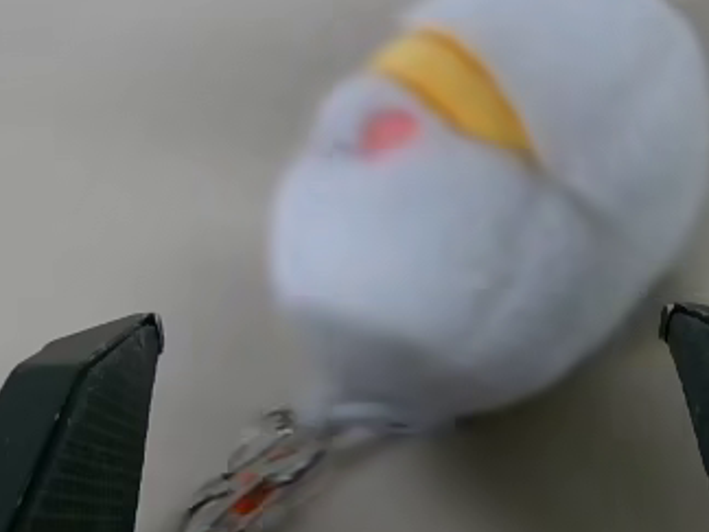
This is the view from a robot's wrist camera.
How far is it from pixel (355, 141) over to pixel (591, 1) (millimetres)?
34
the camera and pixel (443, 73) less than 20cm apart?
yes
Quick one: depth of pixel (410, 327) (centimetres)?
9.7
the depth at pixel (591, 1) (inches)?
4.1
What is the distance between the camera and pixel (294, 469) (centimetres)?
11.5
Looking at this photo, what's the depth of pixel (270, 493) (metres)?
0.116
